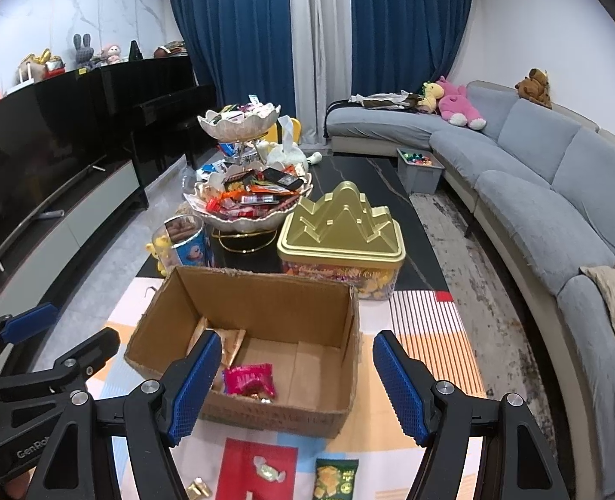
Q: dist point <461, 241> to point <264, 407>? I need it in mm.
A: 1366 millimetres.
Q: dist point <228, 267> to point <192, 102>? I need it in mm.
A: 1980 millimetres.
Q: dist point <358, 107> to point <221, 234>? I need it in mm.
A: 1811 millimetres.
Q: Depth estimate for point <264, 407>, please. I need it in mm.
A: 192 millimetres.
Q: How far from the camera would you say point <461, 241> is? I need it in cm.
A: 124.0 centimetres.
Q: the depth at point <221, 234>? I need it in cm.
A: 51.6 centimetres.
